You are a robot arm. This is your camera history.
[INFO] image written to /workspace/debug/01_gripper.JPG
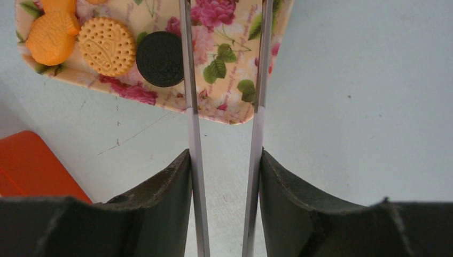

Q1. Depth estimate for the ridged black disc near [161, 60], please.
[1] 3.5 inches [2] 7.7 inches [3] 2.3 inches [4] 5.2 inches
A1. [2]

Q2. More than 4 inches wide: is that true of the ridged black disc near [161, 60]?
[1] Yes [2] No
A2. [2]

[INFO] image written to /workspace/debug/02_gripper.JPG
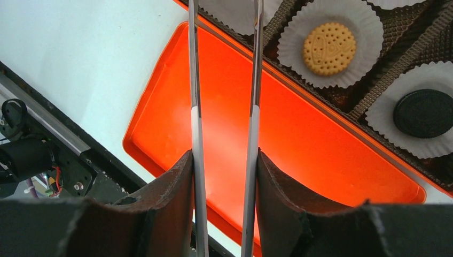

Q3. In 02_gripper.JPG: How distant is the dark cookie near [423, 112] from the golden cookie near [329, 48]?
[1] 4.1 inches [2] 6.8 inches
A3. [1]

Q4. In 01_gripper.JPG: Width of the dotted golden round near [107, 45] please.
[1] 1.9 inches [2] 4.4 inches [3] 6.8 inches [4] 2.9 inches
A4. [1]

